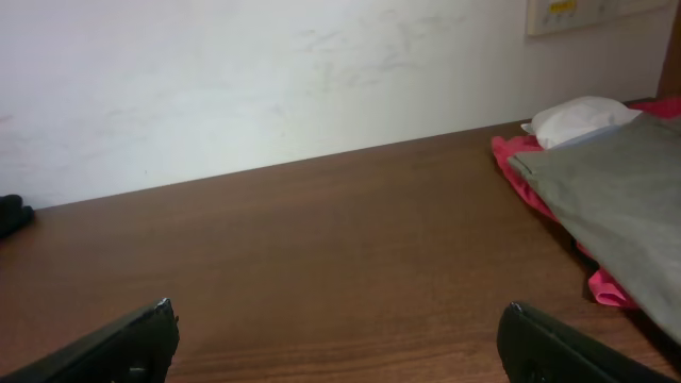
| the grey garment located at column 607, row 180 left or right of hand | right |
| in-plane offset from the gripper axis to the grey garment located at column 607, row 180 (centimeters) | right by 28, then down by 7 |
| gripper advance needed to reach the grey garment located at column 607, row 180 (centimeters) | 26 |
